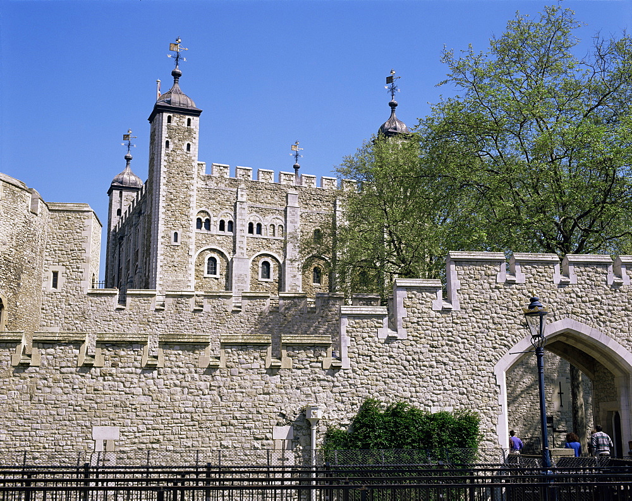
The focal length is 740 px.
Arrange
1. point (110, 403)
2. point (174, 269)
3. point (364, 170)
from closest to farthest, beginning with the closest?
point (110, 403) < point (364, 170) < point (174, 269)

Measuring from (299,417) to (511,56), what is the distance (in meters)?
13.6

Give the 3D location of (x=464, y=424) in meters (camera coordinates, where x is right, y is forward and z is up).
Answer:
(3.11, 15.48, -3.65)

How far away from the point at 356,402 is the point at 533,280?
15.7 ft

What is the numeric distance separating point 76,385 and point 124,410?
1.10m

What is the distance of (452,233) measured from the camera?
73.3ft

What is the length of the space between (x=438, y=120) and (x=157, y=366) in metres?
12.6

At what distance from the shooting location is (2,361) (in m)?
14.8

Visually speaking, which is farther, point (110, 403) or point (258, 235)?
point (258, 235)

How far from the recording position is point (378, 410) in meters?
15.4

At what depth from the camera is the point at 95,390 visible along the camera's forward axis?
49.0 feet

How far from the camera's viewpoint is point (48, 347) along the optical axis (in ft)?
49.3

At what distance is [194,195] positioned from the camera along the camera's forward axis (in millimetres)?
44750

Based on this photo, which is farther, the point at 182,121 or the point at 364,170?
the point at 182,121

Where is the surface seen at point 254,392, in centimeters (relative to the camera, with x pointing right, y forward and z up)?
(-127, 1525, -294)

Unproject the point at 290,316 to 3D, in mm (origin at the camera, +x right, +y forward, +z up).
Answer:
(-859, 24781, -2207)

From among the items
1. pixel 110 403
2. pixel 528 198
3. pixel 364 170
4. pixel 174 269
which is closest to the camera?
pixel 110 403

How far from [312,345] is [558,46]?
1310cm

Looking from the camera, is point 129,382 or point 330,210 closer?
point 129,382

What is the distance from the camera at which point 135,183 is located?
63.1 metres

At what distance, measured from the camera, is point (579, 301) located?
16.3m

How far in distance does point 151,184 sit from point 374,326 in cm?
3173

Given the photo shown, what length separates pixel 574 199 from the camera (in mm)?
19969
